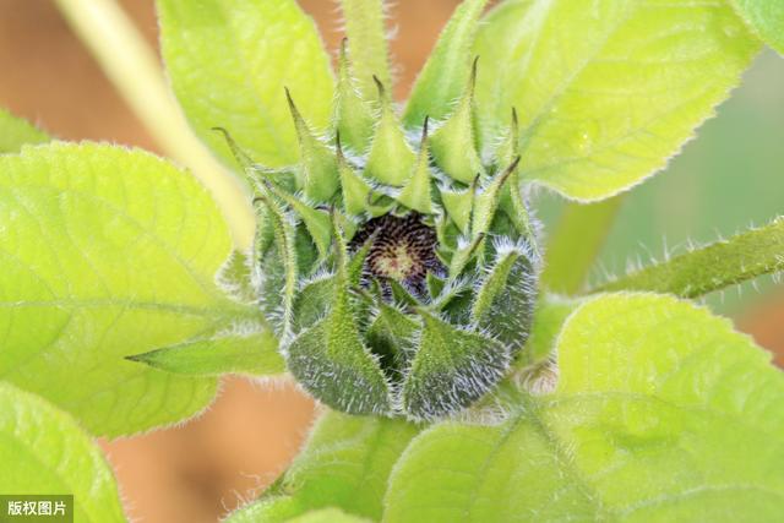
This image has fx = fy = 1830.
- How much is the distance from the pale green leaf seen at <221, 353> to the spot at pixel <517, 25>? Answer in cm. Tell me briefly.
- Around 8.7 cm.
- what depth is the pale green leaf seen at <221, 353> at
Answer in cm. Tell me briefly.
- Depth: 32.4 cm.
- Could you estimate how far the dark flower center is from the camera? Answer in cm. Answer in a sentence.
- That's 30.7 cm.
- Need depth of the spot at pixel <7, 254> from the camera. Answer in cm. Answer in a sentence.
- The spot at pixel <7, 254> sits about 32.1 cm away.
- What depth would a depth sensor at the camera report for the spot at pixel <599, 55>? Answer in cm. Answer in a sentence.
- The depth is 34.5 cm.
